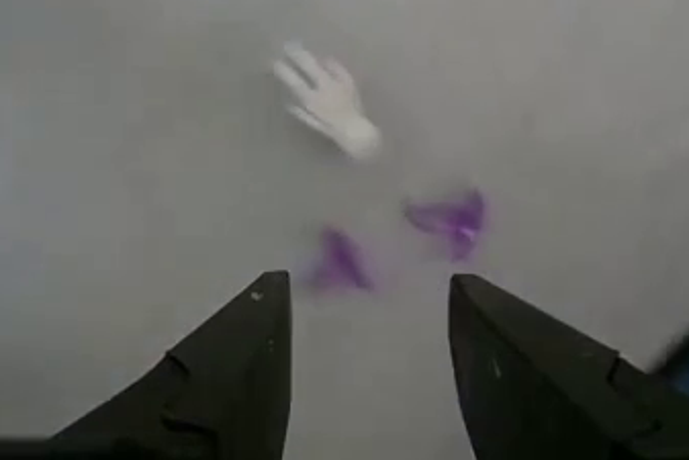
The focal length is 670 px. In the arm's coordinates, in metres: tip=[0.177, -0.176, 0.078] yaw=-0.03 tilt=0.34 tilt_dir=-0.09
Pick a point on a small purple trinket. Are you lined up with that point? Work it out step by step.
Small purple trinket: at (444, 219)
Where the gripper would land: (248, 153)
Gap right in the picture ≈ 0.063 m
Gap up in the picture ≈ -0.029 m
Picture right, in the arm's axes = (cos(yaw), sin(yaw)) = (cos(-0.03), sin(-0.03)) = (1.000, -0.030)
Picture up, in the arm's axes = (-sin(yaw), cos(yaw)) = (0.030, 1.000)
Move = gap right × picture right + gap up × picture up = 0.063 × (1.000, -0.030) + (-0.029) × (0.030, 1.000) = (0.062, -0.031) m
New position = tip + move = (0.177, -0.176) + (0.062, -0.031) = (0.239, -0.207) m
Distance to move = √(0.062² + (-0.031)²) = 0.069 m
Lined up (within 0.02 m)? 0.069 ≥ 0.02, so no
